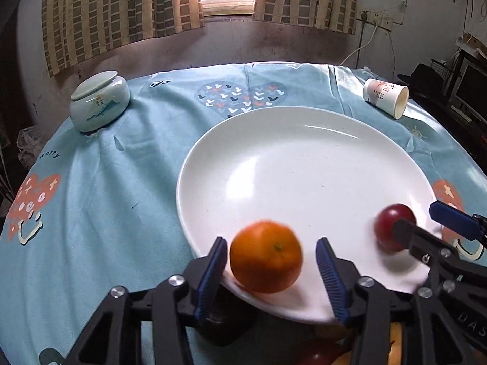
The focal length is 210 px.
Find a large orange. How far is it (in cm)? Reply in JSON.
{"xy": [266, 253], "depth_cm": 9.4}
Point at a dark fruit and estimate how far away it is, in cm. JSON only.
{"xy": [395, 212], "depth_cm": 14.6}
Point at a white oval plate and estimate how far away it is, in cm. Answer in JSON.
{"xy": [318, 172], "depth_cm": 22.1}
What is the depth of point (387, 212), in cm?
15.2
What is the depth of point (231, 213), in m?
0.18
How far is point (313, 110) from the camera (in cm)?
26.7
